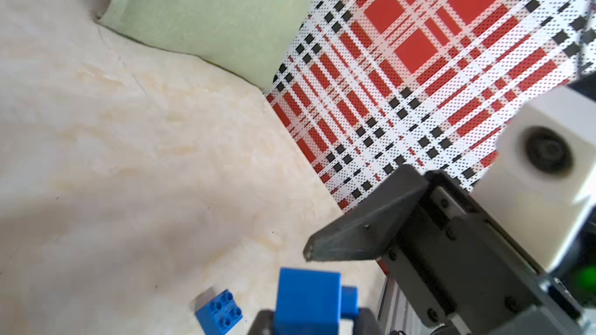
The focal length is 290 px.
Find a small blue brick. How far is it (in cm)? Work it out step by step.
Position in the image: (218, 316)
Edge pixels: (208, 302), (229, 330)
Span in pixels = √((229 - 208)² + (330 - 302)²) = 35 px
True span ≈ 3.1 cm
Depth = focal length × true span / span in pixels = 290 × 3.1 / 35 = 25.7 cm
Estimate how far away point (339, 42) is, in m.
0.724
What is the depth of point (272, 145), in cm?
60.5
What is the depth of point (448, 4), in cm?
63.4
